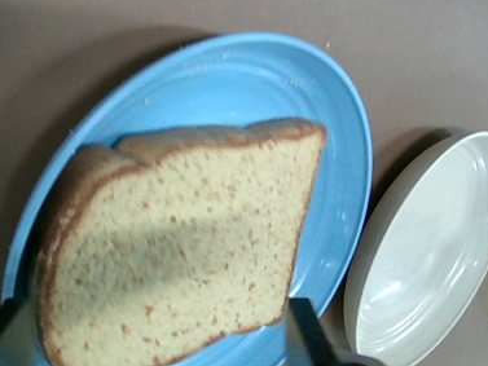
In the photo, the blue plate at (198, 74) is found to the right of the gripper.
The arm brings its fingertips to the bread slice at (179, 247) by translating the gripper one centimetre right, one centimetre up and five centimetres forward.
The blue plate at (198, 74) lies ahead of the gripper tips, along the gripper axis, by five centimetres.
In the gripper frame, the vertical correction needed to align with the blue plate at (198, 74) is eight centimetres up.
